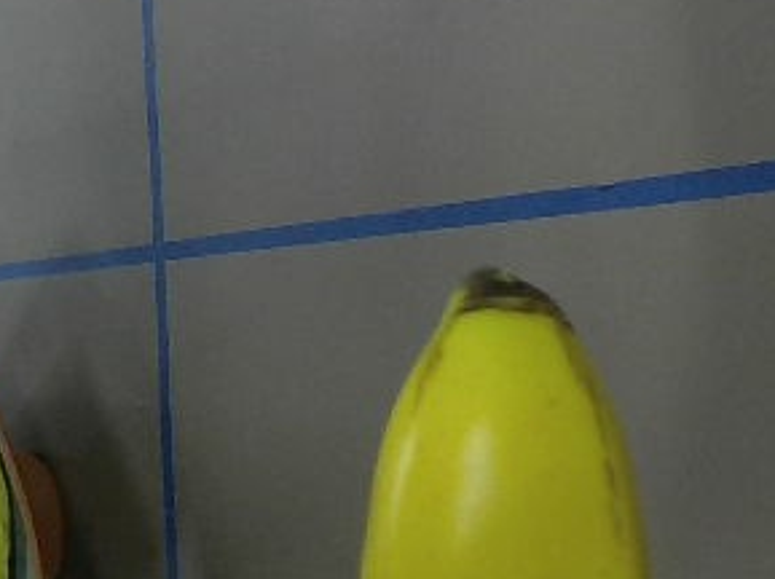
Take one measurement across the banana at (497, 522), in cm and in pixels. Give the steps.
True span ≈ 3.4 cm
Edges: (368, 522), (639, 522)
Apparent span = 639 − 368 = 271 px
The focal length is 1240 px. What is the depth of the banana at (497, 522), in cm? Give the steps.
Distance from the camera = focal length × true span / apparent span = 1240 × 3.4 / 271 = 15.6 cm
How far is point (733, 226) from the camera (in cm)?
41.3
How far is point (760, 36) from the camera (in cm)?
40.8
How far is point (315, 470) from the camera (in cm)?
56.9
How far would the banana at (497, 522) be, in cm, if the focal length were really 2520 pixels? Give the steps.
Distance from the camera = focal length × true span / apparent span = 2520 × 3.4 / 271 = 31.6 cm
